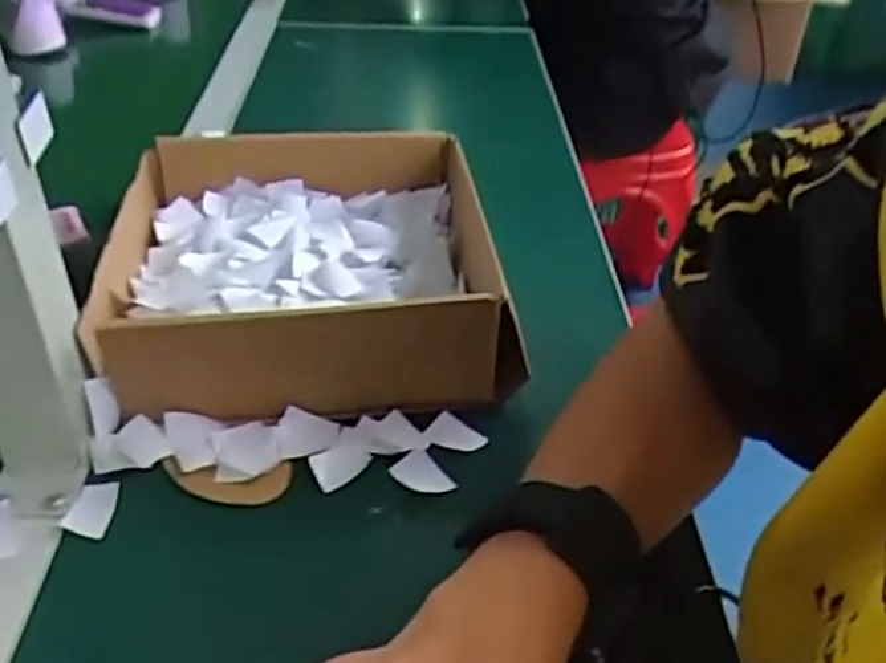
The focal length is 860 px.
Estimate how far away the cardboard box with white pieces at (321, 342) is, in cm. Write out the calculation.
Edges: (77, 325), (517, 313)
Physical span ≈ 26.4 cm
Apparent span = √((517 − 77)² + (325 − 313)²) = 440 px
Depth = focal length × physical span ÷ apparent span = 860 × 26.4 ÷ 440 = 51.6 cm
